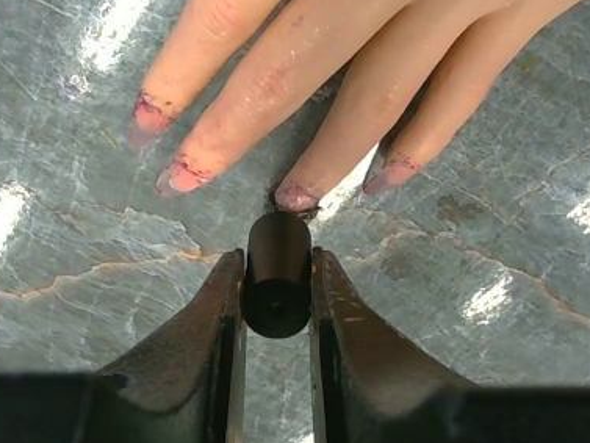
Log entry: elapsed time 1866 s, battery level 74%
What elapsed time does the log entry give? 1866 s
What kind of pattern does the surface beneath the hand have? It has a marbled, stone-like pattern with thin orange-brown veins.
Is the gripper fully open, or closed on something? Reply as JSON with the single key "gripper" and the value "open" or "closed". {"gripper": "closed"}
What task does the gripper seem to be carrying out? It seems to be painting or treating the nails of a hand using a brush held by its black cap.
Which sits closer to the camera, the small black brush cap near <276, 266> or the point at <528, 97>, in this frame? The small black brush cap near <276, 266>.
